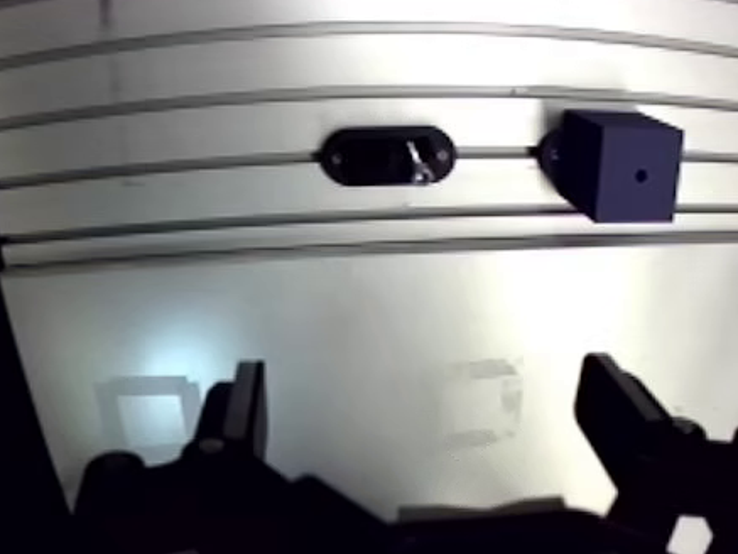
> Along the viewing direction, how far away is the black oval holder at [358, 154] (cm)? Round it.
~48 cm.
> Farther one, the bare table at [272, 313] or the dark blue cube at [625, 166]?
The bare table.
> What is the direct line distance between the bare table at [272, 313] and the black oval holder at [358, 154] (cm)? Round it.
~15 cm.
